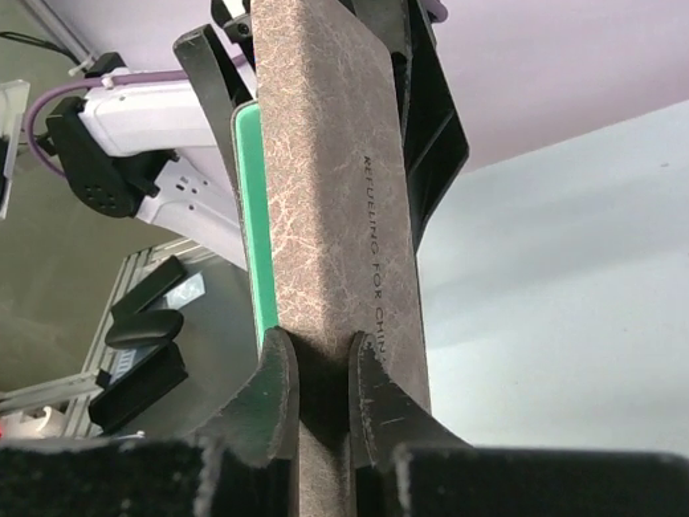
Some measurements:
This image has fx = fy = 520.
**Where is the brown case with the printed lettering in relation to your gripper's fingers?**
Between your gripper's fingers

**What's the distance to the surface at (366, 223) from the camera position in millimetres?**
170 mm

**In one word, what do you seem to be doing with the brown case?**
Holding

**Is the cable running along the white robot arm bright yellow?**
No, the cable along the white arm is purple.

